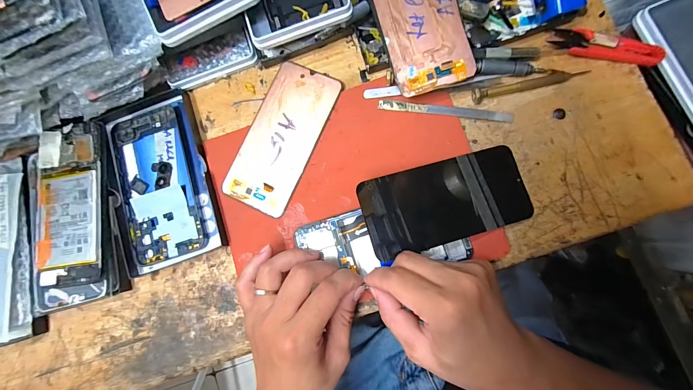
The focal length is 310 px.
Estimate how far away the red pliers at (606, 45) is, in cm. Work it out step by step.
Edge pixels: (548, 39), (663, 58)
True size parallel to the image plane ≈ 11.1 cm
Size in the image = √((663 − 548)² + (58 − 39)²) = 117 px
Distance from the camera = focal length × true size / size in the image = 310 × 11.1 / 117 = 29.4 cm
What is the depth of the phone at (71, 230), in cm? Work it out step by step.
Edge pixels: (62, 126), (77, 305)
True size parallel to the image plane ≈ 18.2 cm
Size in the image = √((77 − 62)² + (305 − 126)²) = 180 px
Distance from the camera = focal length × true size / size in the image = 310 × 18.2 / 180 = 31.3 cm
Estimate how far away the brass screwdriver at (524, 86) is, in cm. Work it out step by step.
Edge pixels: (472, 100), (590, 70)
True size parallel to the image plane ≈ 11.5 cm
Size in the image = √((590 − 472)² + (100 − 70)²) = 122 px
Distance from the camera = focal length × true size / size in the image = 310 × 11.5 / 122 = 29.2 cm
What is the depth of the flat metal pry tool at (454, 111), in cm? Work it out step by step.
Edge pixels: (378, 104), (513, 117)
True size parallel to the image plane ≈ 13.2 cm
Size in the image = √((513 − 378)² + (117 − 104)²) = 136 px
Distance from the camera = focal length × true size / size in the image = 310 × 13.2 / 136 = 30.1 cm
